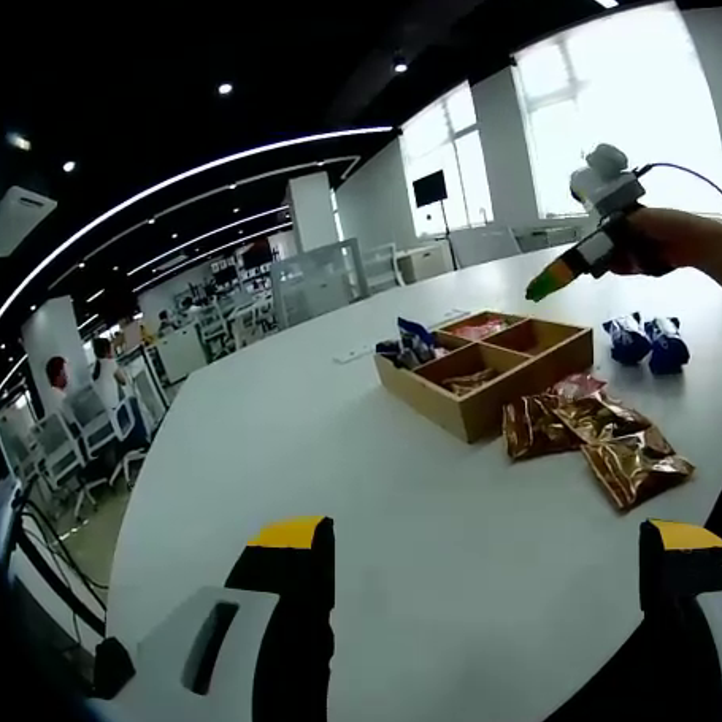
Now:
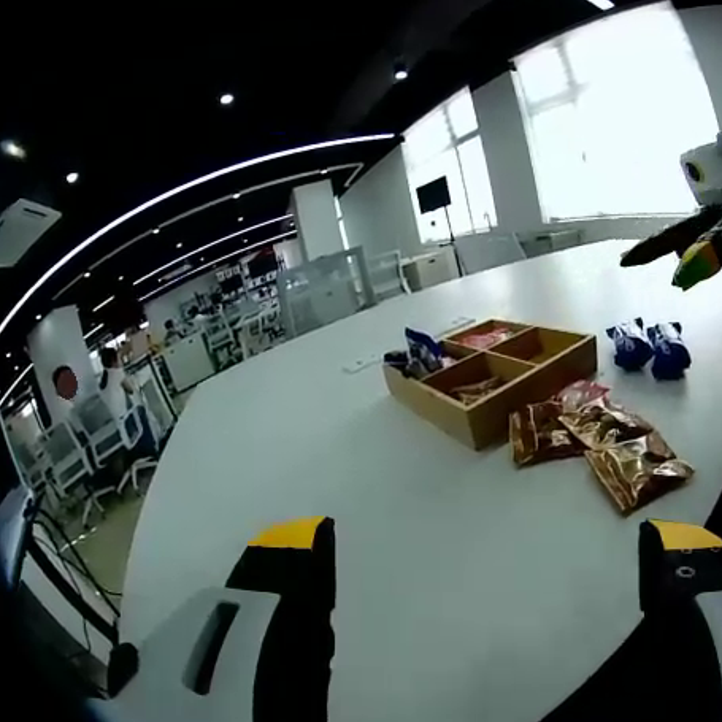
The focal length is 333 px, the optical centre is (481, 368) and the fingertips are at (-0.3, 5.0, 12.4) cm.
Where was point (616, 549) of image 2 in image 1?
[614, 547]
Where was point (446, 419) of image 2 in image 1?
[438, 411]
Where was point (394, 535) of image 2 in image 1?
[384, 529]
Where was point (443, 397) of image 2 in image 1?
[435, 388]
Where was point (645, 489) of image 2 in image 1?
[644, 485]
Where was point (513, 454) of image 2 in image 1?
[507, 447]
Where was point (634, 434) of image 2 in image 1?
[632, 429]
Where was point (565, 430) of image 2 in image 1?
[561, 424]
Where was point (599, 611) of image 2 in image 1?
[597, 609]
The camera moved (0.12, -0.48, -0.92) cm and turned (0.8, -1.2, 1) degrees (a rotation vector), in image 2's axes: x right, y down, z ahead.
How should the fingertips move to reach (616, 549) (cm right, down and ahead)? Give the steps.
Match in image 1: (614, 547)
Lens distortion: significant, but it mostly cancels in the depth
Without the rotation = (614, 547) rotated by (-0.8, 1.2, -1) degrees = (626, 552)
Parallax in x = 626 - 616 = 10 px
Pixels from centre = 626 - 481 = 145 px
Depth = (focal length * move right - pixels from centre * move ahead) / parallax = (333 * 0.12 - 145 * (-0.92)) / 10 = (39.96 - (-133.4)) / 10 = 173.36 / 10 = 17.3 cm
Right of the camera: about 8.4 cm
Down from the camera: about 11.3 cm
Offset = (right, down, depth) - fingertips = (8.4, 11.3, 17.3) - (-0.3, 5.0, 12.4) = (8.7, 6.3, 4.9) cm
If I closed now, would that point be between the fingertips? no
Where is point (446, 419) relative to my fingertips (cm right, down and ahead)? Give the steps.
Match in image 1: (438, 411)
Lens distortion: small
Without the rotation = (438, 411) rotated by (-0.8, 1.2, -1) degrees = (446, 416)
Parallax in y = 416 - 419 = -3 px, too small to triangulate
Estimated depth: about 33.9 cm
Right of the camera = (x - centre x) * depth / focal length = (446 - 481) * 33.9 / 333 = -3.6 cm
Down from the camera = (y - centre y) * depth / focal length = (419 - 368) * 33.9 / 333 = 5.2 cm
Offset = (right, down, depth) - fingertips = (-3.6, 5.2, 33.9) - (-0.3, 5.0, 12.4) = (-3.3, 0.2, 21.5) cm
If I closed now, would that point be between the fingertips? no
